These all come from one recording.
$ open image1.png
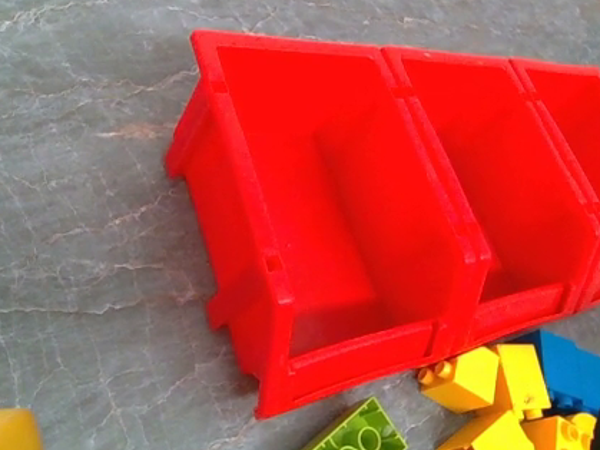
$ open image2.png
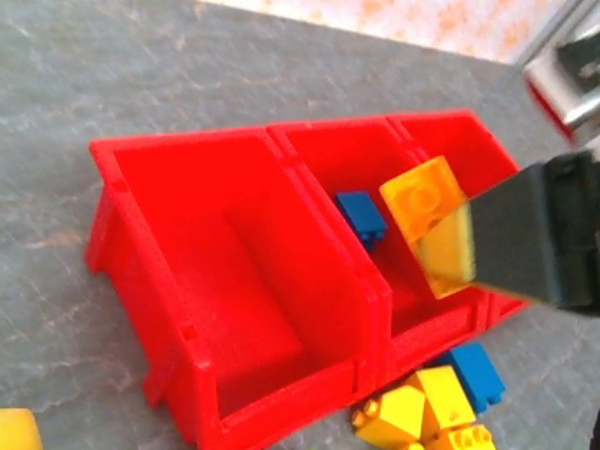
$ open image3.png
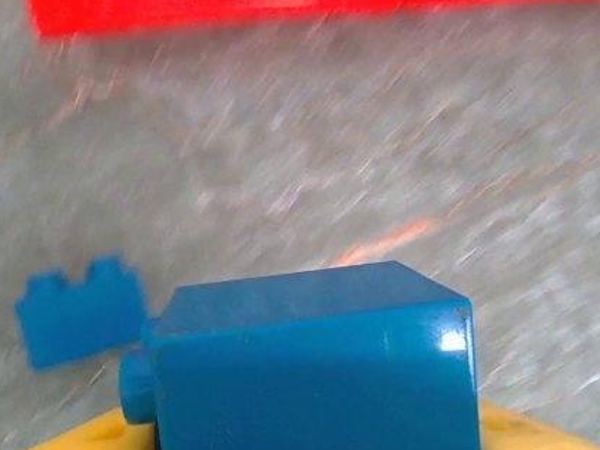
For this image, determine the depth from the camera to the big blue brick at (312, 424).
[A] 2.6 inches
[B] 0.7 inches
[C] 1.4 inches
A
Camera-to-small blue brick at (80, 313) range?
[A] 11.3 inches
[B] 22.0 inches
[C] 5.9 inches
C
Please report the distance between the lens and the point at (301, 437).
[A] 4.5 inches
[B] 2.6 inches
B
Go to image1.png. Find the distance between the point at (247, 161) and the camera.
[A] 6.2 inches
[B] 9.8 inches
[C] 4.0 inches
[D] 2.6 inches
B
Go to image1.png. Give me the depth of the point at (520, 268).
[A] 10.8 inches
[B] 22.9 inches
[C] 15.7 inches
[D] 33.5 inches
C
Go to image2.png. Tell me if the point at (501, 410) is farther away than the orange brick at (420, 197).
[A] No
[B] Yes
B
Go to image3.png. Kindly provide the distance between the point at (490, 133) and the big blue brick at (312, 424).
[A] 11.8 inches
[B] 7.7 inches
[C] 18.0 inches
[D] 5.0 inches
B
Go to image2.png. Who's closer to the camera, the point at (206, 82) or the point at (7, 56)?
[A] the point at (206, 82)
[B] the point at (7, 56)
B
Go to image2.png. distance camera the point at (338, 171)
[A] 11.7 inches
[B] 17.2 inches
B
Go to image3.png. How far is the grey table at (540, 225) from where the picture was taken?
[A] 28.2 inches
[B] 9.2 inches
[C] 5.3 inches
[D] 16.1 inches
B
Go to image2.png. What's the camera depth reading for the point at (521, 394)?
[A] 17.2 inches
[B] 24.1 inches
A
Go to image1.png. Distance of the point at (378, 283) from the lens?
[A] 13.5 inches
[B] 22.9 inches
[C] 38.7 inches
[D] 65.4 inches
A
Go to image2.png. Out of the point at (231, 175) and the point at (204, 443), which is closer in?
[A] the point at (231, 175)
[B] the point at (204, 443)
B
